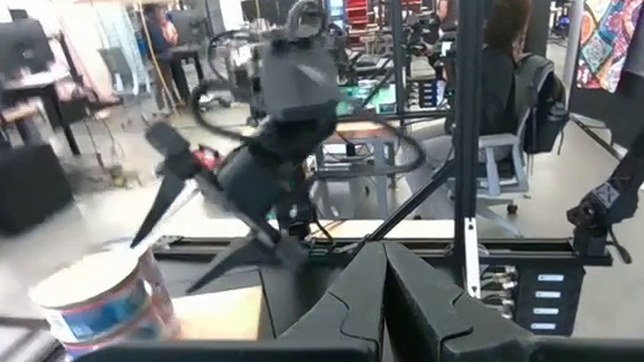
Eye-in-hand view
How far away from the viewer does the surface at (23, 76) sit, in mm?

Close to 3847 millimetres.

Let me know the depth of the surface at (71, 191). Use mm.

Maybe 3880 millimetres.

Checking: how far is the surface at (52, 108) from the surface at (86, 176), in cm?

The distance is about 71.9 centimetres.

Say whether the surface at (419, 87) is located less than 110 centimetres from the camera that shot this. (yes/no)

no

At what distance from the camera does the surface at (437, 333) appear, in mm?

The camera is 60 millimetres from the surface at (437, 333).

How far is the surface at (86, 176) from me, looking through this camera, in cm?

421.9 centimetres from the camera.

